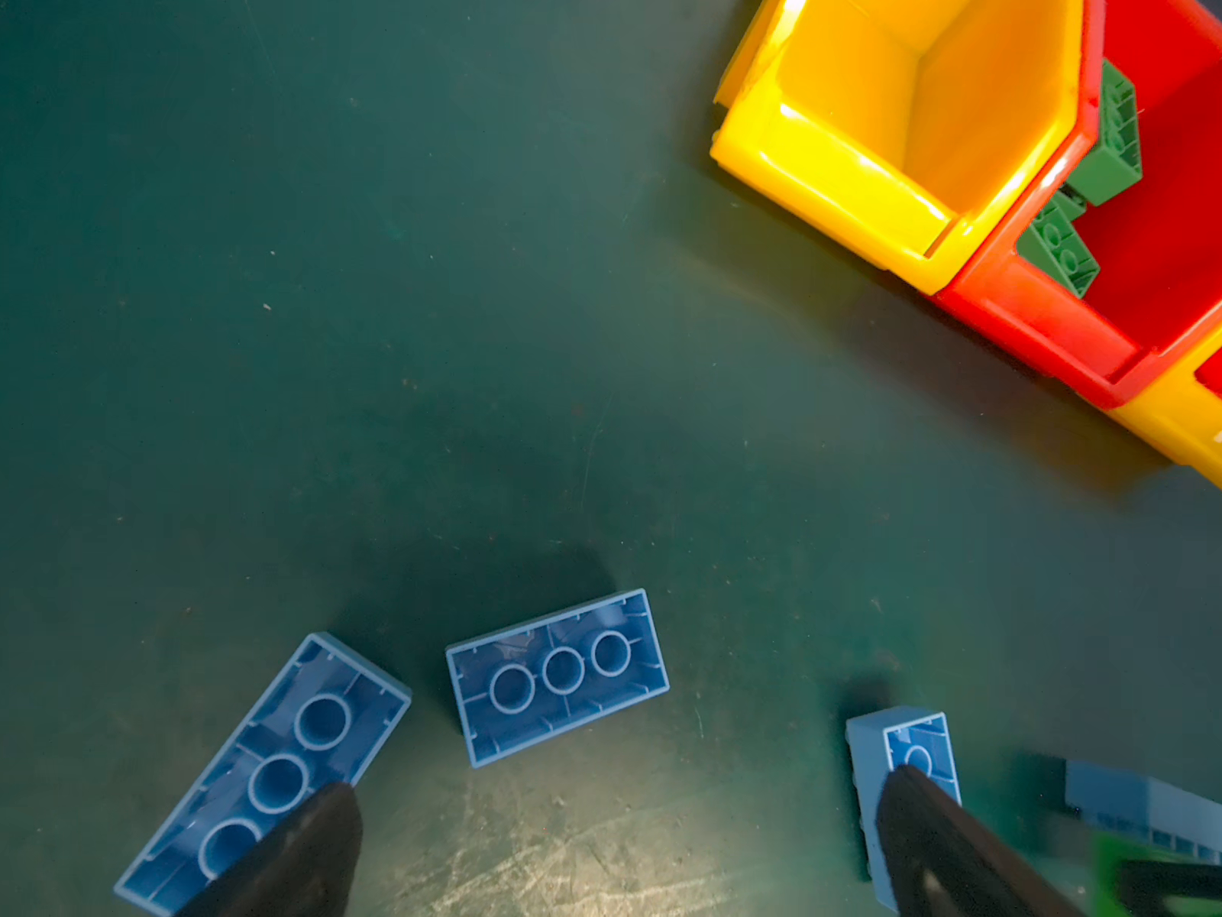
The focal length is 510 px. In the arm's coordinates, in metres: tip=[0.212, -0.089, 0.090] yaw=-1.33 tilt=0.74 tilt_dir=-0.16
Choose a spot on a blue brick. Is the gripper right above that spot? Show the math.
Blue brick: pixel (1126, 804)
Going straight down, the gripper lands at: (531, 724)
Gap right in the image ≈ 0.261 m
Gap up in the image ≈ -0.047 m
Image right, in the arm's axes = (cos(yaw), sin(yaw)) = (cos(-1.33), sin(-1.33)) = (0.238, -0.971)
Image up, in the arm's axes = (-sin(yaw), cos(yaw)) = (0.971, 0.238)
Move = gap right × image right + gap up × image up = 0.261 × (0.238, -0.971) + (-0.047) × (0.971, 0.238) = (0.016, -0.265) m
New position = tip + move = (0.212, -0.089) + (0.016, -0.265) = (0.228, -0.354) m
Length of the move = √(0.016² + (-0.265)²) = 0.265 m
Lined up (within 0.02 m)? 0.265 ≥ 0.02, so no
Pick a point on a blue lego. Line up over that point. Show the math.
Blue lego: pixel (541, 676)
Going straight down, the gripper lands at: (531, 724)
Gap right in the image ≈ 0.002 m
Gap up in the image ≈ 0.013 m
Image right, in the arm's axes = (cos(yaw), sin(yaw)) = (cos(-1.33), sin(-1.33)) = (0.238, -0.971)
Image up, in the arm's axes = (-sin(yaw), cos(yaw)) = (0.971, 0.238)
Move = gap right × image right + gap up × image up = 0.002 × (0.238, -0.971) + 0.013 × (0.971, 0.238) = (0.013, 0.001) m
New position = tip + move = (0.212, -0.089) + (0.013, 0.001) = (0.225, -0.088) m
Length of the move = √(0.013² + 0.001²) = 0.013 m
Lined up already (within 0.02 m)? 0.013 < 0.02, so yes
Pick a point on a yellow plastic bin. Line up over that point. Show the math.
Yellow plastic bin: pixel (903, 109)
Going straight down, the gripper lands at: (531, 724)
Gap right in the image ≈ 0.200 m
Gap up in the image ≈ 0.283 m
Image right, in the arm's axes = (cos(yaw), sin(yaw)) = (cos(-1.33), sin(-1.33)) = (0.238, -0.971)
Image up, in the arm's axes = (-sin(yaw), cos(yaw)) = (0.971, 0.238)
Move = gap right × image right + gap up × image up = 0.200 × (0.238, -0.971) + 0.283 × (0.971, 0.238) = (0.322, -0.127) m
New position = tip + move = (0.212, -0.089) + (0.322, -0.127) = (0.534, -0.216) m
Length of the move = √(0.322² + (-0.127)²) = 0.346 m
Lined up already (within 0.02 m)? 0.346 ≥ 0.02, so no
